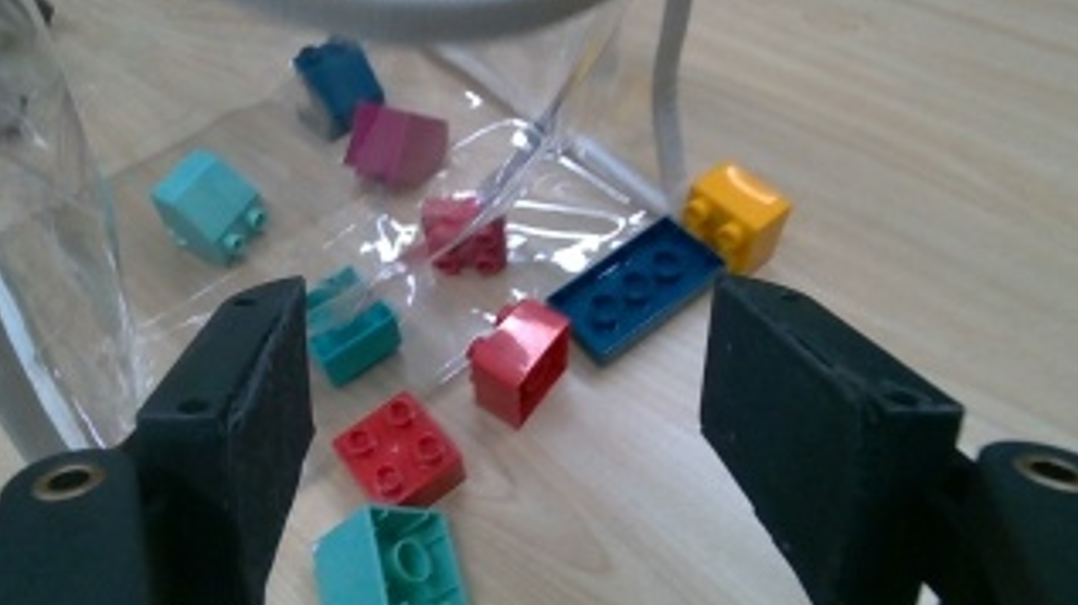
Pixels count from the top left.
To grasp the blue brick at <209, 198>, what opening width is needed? About 4.2 cm
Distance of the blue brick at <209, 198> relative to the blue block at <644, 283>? About 17.9 cm
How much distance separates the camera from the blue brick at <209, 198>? About 30.7 cm
